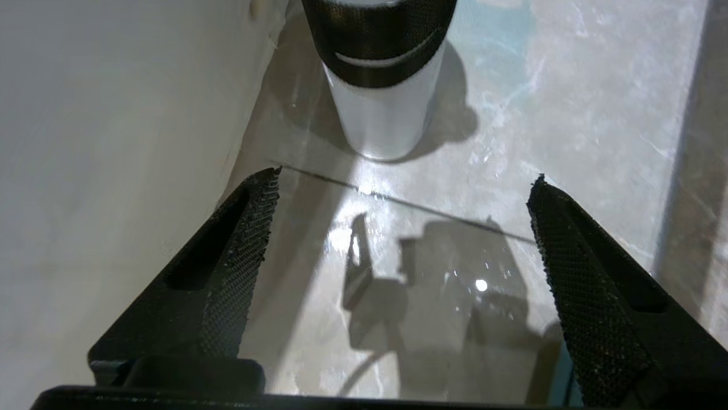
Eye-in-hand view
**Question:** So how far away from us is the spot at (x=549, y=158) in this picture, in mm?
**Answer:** It's 252mm away.

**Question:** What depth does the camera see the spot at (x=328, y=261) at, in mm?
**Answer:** It's about 253mm away.

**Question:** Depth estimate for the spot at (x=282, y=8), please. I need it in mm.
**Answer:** About 269mm.

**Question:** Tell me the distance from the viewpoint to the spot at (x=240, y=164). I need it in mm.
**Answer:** Roughly 264mm.

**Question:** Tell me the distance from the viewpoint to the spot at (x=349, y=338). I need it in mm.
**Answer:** 249mm.

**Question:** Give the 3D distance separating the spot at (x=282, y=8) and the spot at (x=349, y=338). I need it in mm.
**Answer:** Approximately 234mm.

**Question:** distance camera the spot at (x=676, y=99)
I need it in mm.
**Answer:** Close to 250mm.

